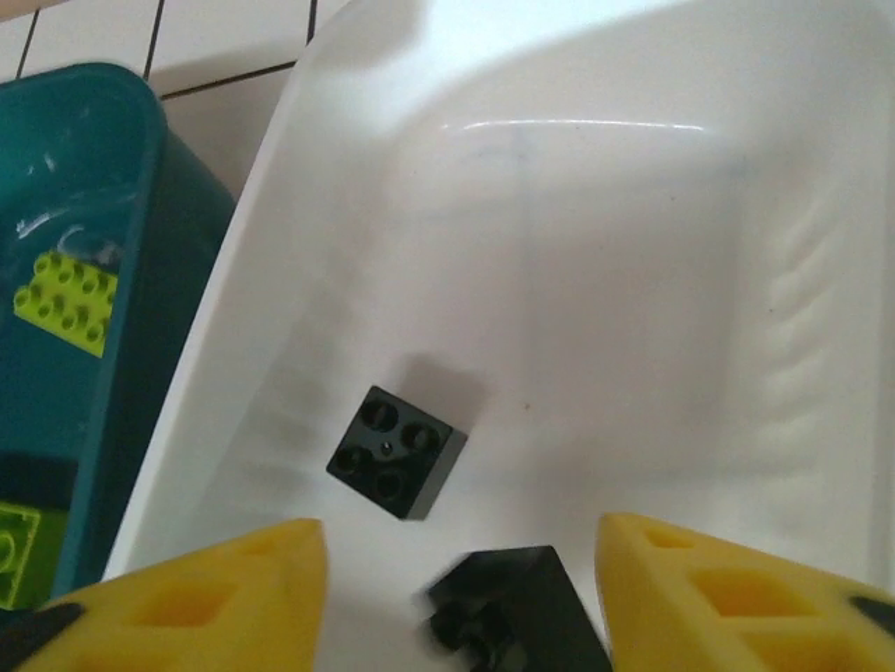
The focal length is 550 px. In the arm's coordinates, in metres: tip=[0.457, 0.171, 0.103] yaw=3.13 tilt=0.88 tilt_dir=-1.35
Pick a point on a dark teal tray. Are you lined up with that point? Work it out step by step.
Dark teal tray: pixel (84, 184)
Where the gripper would land, going straight down: (532, 553)
Error right in the picture ≈ -0.195 m
Error up in the picture ≈ 0.164 m
Picture right, in the arm's axes = (cos(yaw), sin(yaw)) = (cos(3.13), sin(3.13)) = (-1.000, 0.012)
Picture up, in the arm's axes = (-sin(yaw), cos(yaw)) = (-0.012, -1.000)
Move = error right * picture right + error up * picture up = -0.195 * (-1.000, 0.012) + 0.164 * (-0.012, -1.000) = (0.193, -0.166) m
New position = tip + move = (0.457, 0.171) + (0.193, -0.166) = (0.650, 0.005) m
Distance to move = sqrt(0.193^2 + (-0.166)^2) = 0.255 m
Lined up (within 0.02 m)? 0.255 >= 0.02, so no
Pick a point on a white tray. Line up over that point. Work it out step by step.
White tray: pixel (629, 252)
Where the gripper would land, going straight down: (532, 553)
Error right in the picture ≈ 0.041 m
Error up in the picture ≈ 0.094 m
Picture right, in the arm's axes = (cos(yaw), sin(yaw)) = (cos(3.13), sin(3.13)) = (-1.000, 0.012)
Picture up, in the arm's axes = (-sin(yaw), cos(yaw)) = (-0.012, -1.000)
Move = error right * picture right + error up * picture up = 0.041 * (-1.000, 0.012) + 0.094 * (-0.012, -1.000) = (-0.042, -0.094) m
New position = tip + move = (0.457, 0.171) + (-0.042, -0.094) = (0.415, 0.077) m
Distance to move = sqrt((-0.042)^2 + (-0.094)^2) = 0.103 m
Lined up before moving (within 0.02 m)? 0.103 >= 0.02, so no
